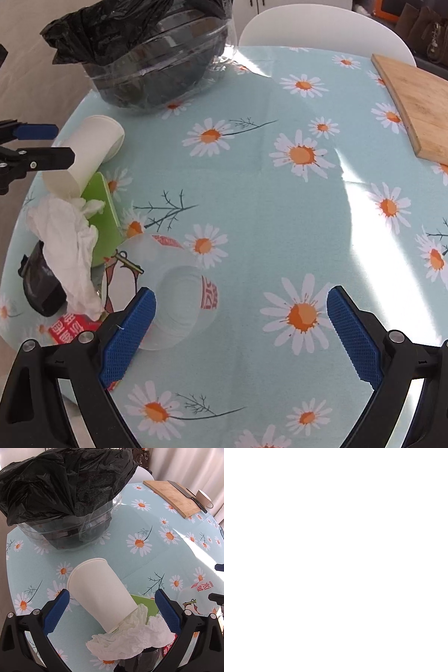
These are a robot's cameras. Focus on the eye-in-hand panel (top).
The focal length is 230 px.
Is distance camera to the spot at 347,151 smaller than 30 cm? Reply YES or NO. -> YES
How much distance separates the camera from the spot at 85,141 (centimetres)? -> 20.1 cm
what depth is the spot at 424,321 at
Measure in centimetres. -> 13.2 cm
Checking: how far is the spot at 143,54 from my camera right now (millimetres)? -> 189 mm
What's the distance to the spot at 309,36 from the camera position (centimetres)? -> 34.3 cm
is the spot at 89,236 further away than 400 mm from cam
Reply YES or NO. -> NO
